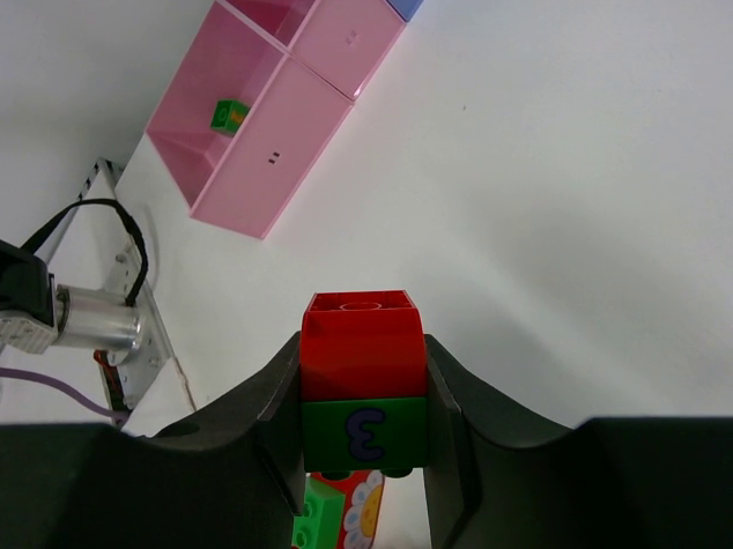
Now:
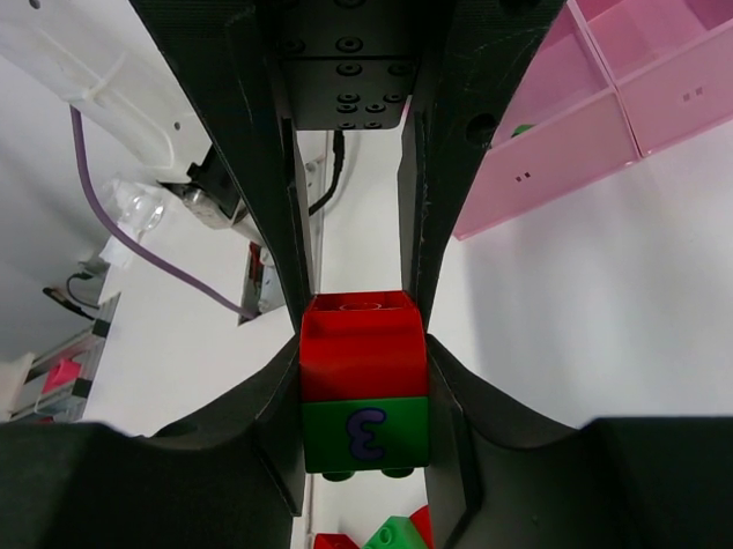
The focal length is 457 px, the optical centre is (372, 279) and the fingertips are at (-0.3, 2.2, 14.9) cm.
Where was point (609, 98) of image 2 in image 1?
[291, 63]
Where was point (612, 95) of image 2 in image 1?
[290, 60]
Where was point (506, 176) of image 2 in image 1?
[261, 161]
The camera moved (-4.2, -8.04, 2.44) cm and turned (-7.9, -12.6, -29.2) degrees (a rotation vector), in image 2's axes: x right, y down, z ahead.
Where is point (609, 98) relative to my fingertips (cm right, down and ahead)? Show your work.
Match in image 1: (291, 63)
Lens distortion: small
Corrected for the turn = (291, 63) rotated by (7.9, 12.6, 29.2) degrees = (529, -8)
Parallax in y = -8 − 98 = -106 px
Pixels from centre = -8 − 279 = -287 px
Depth = (focal length × move down − pixels from centre × move ahead) / parallax = (457 × (-8.04) − (-287) × 2.44) / (-106) = (-3674.28 − (-700.28)) / (-106) = -2974 / (-106) = 28.1 cm
Right of the camera ≈ 14.9 cm
Down from the camera ≈ -11.2 cm
Offset = (right, down, depth) − fingertips = (14.9, -11.2, 28.1) − (-0.3, 2.2, 14.9) = (15.2, -13.4, 13.2) cm
Is that point where the fingertips would close? no
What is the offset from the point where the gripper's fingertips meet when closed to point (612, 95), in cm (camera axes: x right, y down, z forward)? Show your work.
Match in image 1: (290, 60)
Lens distortion: small
Corrected for the turn = (290, 60) rotated by (7.9, 12.6, 29.2) degrees = (530, -12)
Parallax in y = -12 − 95 = -107 px
Pixels from centre = -12 − 279 = -291 px
Depth = (focal length × move down − pixels from centre × move ahead) / parallax = (457 × (-8.04) − (-291) × 2.44) / (-107) = (-3674.28 − (-710.04)) / (-107) = -2964.24 / (-107) = 27.7 cm
Right of the camera ≈ 14.7 cm
Down from the camera ≈ -11.3 cm
Offset = (right, down, depth) − fingertips = (14.7, -11.3, 27.7) − (-0.3, 2.2, 14.9) = (15.0, -13.5, 12.8) cm
Is that point where the fingertips would close? no
